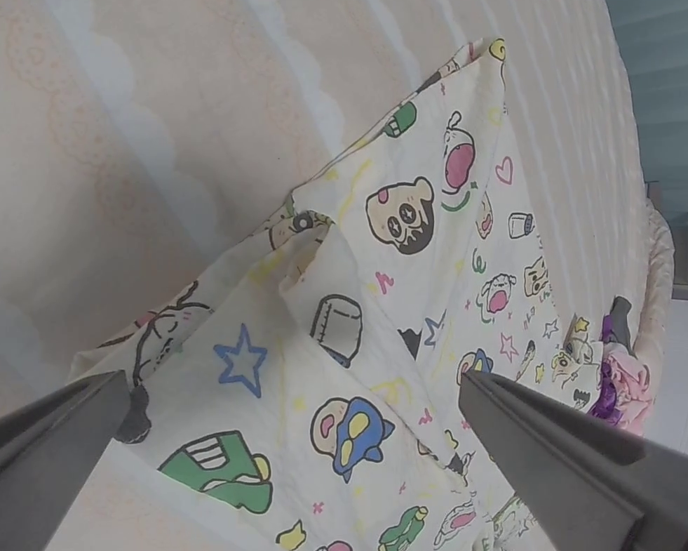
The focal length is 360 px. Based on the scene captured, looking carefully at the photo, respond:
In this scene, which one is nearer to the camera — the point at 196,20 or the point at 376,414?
the point at 196,20

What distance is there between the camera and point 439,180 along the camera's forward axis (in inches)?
8.16

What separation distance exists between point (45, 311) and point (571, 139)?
55.0cm

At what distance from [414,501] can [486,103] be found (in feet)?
0.89

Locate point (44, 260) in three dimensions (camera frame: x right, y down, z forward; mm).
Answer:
(-94, -1, 93)

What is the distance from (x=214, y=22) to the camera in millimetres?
116

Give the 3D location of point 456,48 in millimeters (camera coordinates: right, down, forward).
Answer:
(86, -159, 227)

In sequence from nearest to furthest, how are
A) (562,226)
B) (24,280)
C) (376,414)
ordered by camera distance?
(24,280) < (376,414) < (562,226)

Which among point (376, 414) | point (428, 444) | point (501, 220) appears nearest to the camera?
point (376, 414)

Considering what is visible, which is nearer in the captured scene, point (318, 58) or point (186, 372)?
point (186, 372)

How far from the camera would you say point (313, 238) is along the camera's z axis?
14.6cm

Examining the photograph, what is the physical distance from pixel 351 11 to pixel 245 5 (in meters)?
0.07

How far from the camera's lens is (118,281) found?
0.11 meters

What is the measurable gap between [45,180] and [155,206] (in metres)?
0.04

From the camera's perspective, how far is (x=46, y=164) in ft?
0.29

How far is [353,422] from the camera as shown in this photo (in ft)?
0.59

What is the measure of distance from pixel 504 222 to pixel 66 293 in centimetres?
29.3

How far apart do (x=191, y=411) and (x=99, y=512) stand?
6.1cm

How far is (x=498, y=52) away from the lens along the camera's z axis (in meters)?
0.21

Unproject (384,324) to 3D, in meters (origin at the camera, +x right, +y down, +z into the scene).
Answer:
(0.019, 0.023, 0.171)

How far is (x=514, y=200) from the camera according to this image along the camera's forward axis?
0.960 feet

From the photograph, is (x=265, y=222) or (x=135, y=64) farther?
(x=265, y=222)

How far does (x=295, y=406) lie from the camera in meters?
0.15
